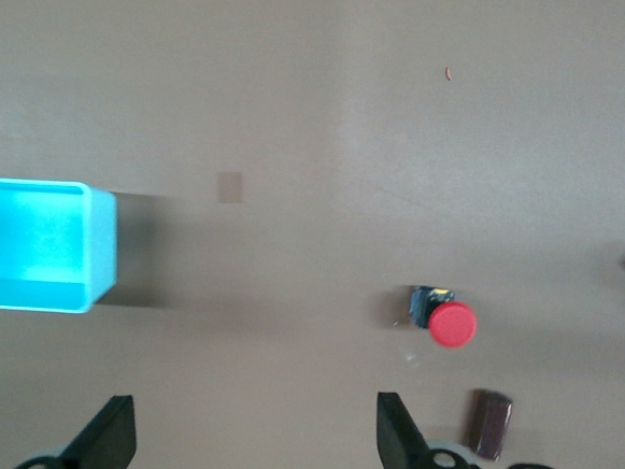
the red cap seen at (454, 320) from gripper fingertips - 229 mm.
